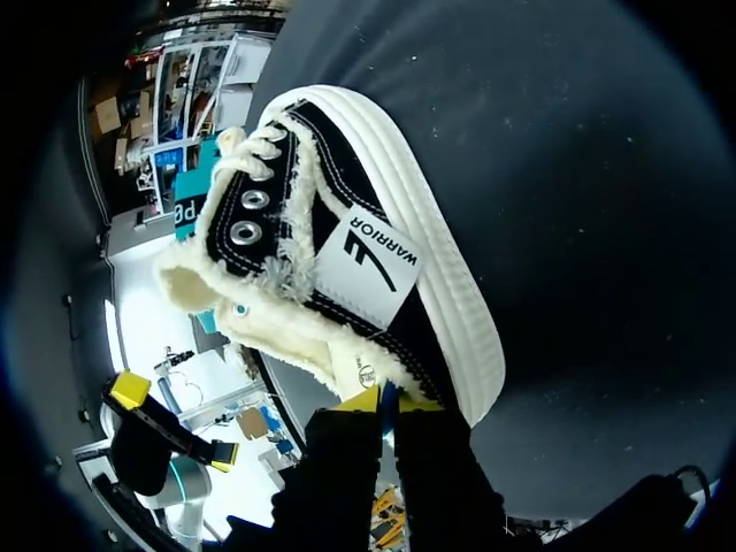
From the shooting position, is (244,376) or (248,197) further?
(244,376)

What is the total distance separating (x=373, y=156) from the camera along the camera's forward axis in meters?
0.093

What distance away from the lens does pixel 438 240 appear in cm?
9.4

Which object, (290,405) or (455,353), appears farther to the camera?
(290,405)

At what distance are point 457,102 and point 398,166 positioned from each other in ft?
0.142

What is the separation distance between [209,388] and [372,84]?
3.133 metres

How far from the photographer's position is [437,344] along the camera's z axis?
8.1 centimetres

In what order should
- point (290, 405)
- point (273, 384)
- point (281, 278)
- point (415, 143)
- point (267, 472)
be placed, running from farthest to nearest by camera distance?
point (267, 472)
point (273, 384)
point (290, 405)
point (415, 143)
point (281, 278)

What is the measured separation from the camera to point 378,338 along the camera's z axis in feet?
0.245

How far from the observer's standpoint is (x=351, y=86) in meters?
0.122

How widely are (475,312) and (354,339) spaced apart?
4.9cm

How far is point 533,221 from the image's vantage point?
3.04 inches

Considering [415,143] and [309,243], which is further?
[415,143]

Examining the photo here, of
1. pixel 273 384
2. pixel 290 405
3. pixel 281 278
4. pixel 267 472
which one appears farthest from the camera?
pixel 267 472

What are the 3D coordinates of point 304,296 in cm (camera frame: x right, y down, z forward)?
(-2.3, 0.1, 6.7)

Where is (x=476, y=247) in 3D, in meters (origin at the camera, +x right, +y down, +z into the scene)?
(0.041, -0.020, 0.099)

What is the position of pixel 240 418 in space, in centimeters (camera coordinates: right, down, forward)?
(-99.0, 86.9, 130.2)

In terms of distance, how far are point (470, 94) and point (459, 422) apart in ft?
0.435

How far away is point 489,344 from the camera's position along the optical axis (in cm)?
9.0

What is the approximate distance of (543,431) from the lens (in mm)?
89

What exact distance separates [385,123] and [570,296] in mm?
117

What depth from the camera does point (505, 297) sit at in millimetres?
95

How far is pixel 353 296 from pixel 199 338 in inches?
120.93
